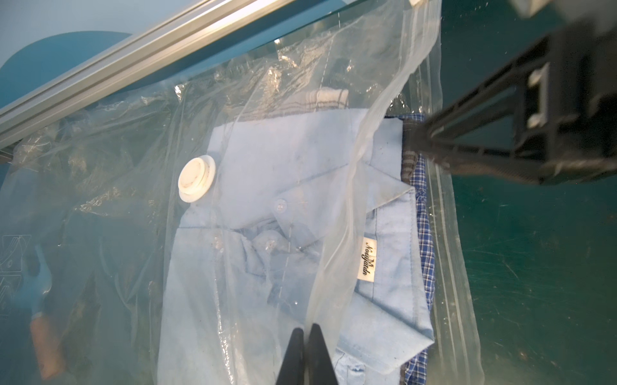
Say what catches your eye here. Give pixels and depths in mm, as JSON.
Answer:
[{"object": "small white label", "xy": [368, 260], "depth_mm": 173}, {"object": "round white valve", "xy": [196, 180], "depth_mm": 230}, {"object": "light blue shirt", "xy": [299, 166], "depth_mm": 203}]

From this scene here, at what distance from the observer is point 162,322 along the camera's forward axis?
0.213 meters

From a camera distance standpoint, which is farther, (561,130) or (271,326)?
(271,326)

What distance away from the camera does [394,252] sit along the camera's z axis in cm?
17.4

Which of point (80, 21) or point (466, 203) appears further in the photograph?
point (80, 21)

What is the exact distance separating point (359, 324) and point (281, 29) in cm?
37.6

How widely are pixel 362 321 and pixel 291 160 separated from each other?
5.54 inches

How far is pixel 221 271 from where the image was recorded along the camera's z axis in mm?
195

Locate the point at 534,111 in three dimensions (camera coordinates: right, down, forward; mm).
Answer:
(116, -40, 109)

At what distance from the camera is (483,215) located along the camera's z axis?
0.206 meters

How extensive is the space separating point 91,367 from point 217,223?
0.856 feet

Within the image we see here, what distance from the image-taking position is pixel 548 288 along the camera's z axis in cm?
18.2

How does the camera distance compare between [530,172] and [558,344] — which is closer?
[530,172]

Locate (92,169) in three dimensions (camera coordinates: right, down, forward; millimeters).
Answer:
(-350, -39, 351)

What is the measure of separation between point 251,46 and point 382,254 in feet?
1.112

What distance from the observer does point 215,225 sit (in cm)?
21.1

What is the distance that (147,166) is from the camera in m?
0.324

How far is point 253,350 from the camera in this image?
0.567ft
